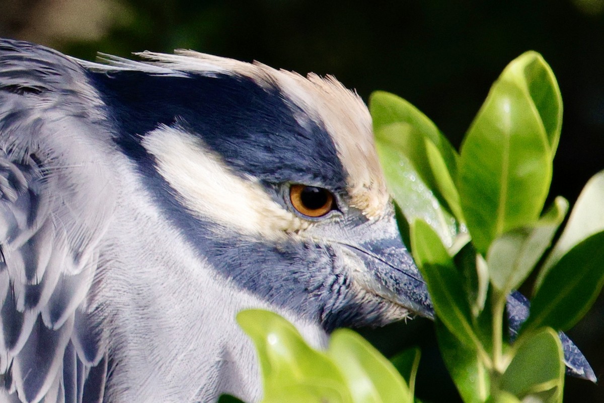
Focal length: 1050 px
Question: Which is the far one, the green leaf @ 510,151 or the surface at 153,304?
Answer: the surface at 153,304

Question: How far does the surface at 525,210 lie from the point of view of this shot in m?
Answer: 0.309 m

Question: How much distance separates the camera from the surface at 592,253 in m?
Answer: 0.313 m

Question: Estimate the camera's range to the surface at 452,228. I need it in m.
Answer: 0.348 m

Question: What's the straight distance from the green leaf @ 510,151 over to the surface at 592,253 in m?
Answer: 0.040 m

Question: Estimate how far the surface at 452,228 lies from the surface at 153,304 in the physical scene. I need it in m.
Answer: 0.162 m

